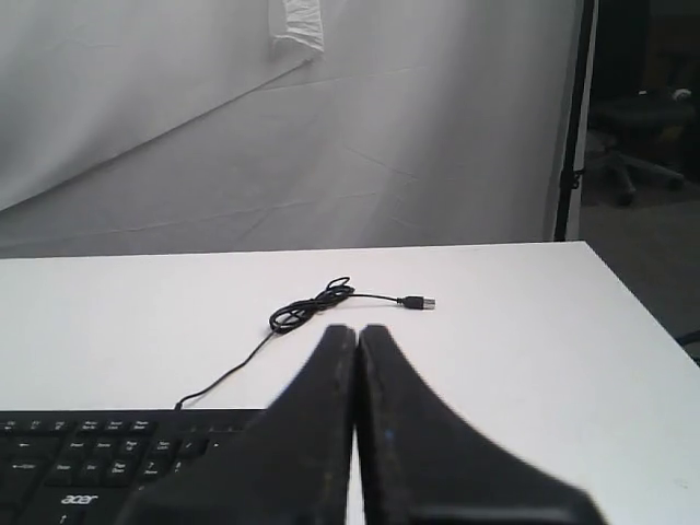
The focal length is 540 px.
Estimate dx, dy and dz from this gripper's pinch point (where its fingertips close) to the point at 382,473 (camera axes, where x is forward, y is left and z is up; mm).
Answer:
(-58, -2, 7)

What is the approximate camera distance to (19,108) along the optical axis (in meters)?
1.018

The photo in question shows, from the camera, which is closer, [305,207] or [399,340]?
[399,340]

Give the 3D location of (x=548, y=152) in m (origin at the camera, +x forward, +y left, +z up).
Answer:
(1.042, -0.384, 0.170)

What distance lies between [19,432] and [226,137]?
0.748 meters

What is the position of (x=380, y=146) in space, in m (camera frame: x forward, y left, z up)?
(1.012, -0.059, 0.179)

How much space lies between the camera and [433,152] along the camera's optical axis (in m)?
1.016

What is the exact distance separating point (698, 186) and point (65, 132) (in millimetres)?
2674

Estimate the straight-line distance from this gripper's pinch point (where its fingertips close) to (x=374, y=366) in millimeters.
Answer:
28

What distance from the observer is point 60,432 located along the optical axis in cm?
36.4

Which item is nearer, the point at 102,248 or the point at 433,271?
the point at 433,271

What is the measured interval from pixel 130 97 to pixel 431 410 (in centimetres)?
107.8

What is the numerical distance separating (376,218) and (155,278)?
1.718 feet

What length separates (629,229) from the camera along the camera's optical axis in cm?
218.7

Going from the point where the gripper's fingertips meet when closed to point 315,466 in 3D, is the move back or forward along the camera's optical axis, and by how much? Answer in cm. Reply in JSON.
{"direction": "back", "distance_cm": 5.8}

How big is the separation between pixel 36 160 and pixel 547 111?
38.61 inches

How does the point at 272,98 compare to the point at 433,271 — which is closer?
the point at 433,271

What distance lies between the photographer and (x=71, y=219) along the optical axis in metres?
1.108

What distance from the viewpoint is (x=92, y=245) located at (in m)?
1.124

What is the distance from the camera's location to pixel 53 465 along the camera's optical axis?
33.9cm

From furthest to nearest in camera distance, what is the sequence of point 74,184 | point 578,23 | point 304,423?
point 74,184, point 578,23, point 304,423

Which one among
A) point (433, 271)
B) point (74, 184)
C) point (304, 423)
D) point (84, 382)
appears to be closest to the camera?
point (304, 423)

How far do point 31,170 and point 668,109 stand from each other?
251.5 cm

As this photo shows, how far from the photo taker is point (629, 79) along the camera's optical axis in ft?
8.272

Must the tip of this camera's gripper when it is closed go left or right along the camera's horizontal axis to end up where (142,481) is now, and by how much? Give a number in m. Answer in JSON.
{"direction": "left", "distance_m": 0.125}

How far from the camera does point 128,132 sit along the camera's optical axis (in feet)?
3.447

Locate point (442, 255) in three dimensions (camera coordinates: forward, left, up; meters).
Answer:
(0.643, -0.112, -0.017)
